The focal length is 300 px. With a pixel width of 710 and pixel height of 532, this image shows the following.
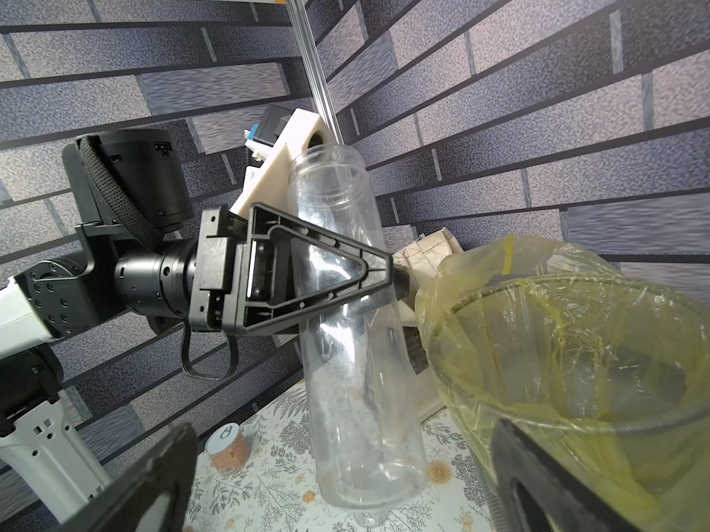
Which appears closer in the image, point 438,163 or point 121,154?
point 121,154

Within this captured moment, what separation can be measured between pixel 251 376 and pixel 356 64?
841 millimetres

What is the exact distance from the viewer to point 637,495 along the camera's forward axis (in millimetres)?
205

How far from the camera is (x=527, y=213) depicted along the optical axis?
61.8 cm

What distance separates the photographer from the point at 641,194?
0.485 m

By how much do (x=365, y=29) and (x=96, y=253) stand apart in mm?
771

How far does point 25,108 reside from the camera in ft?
1.736

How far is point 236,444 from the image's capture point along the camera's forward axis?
2.054 ft

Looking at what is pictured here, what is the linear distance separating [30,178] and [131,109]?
0.229 m

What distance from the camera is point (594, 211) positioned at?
0.537 metres

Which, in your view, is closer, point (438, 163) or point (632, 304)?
point (632, 304)

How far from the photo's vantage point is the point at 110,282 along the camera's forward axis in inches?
8.69

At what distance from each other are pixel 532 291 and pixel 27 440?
2.064 ft

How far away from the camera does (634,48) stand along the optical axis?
0.433 m

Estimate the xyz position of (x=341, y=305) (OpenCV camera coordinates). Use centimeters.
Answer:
(-0.8, 2.0, 16.5)

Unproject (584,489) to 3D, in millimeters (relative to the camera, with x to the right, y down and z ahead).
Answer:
(51, 47, 69)

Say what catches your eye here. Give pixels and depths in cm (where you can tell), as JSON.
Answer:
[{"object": "yellow-bagged bucket", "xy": [486, 290], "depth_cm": 41.1}, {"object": "slim clear jar", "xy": [353, 377]}, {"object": "flowered tablecloth", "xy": [270, 483], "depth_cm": 57.3}]

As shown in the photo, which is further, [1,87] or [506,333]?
[1,87]
